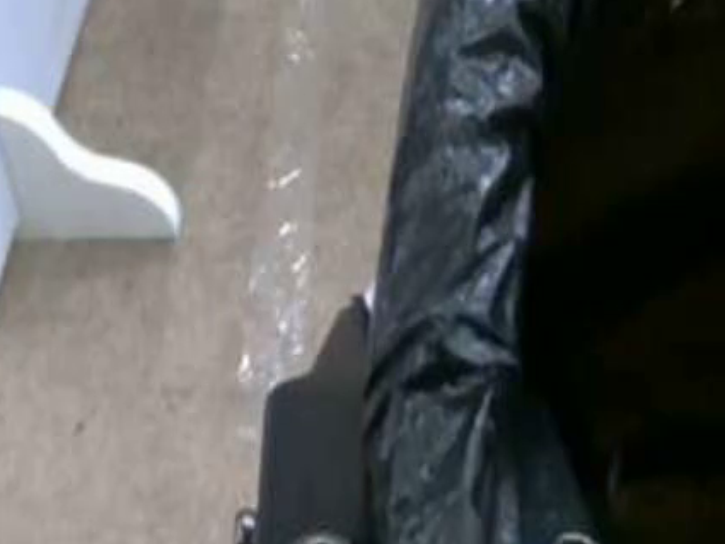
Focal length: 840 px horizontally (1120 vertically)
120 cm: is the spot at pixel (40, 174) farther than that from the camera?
No.
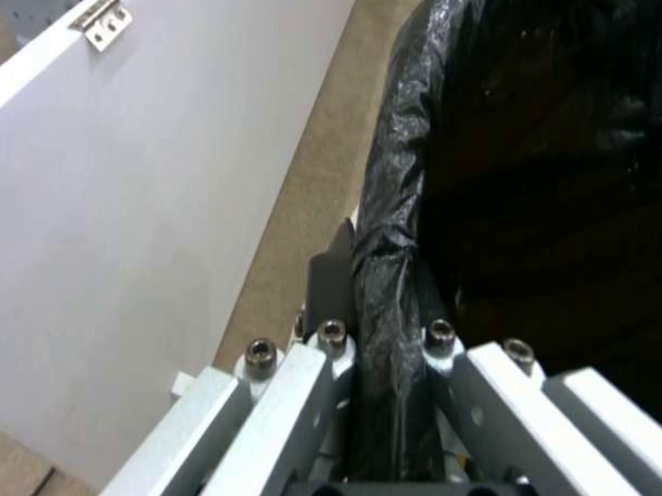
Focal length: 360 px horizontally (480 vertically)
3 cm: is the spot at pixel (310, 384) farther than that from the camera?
Yes.
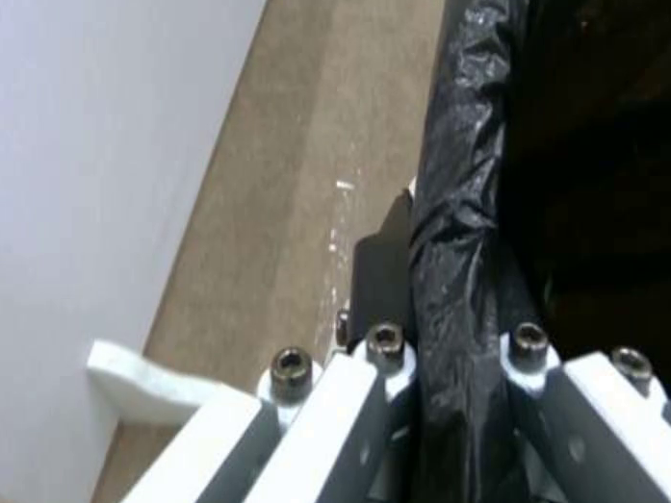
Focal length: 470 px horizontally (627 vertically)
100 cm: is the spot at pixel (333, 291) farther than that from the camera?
No.
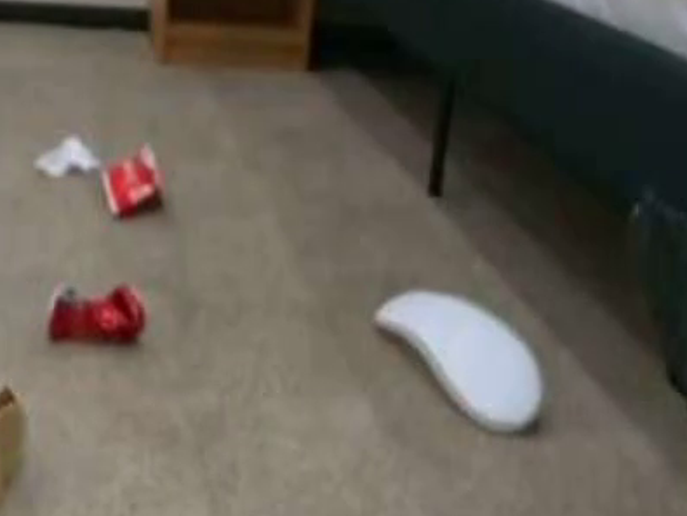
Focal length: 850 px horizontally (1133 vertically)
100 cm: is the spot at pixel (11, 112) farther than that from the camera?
Yes.
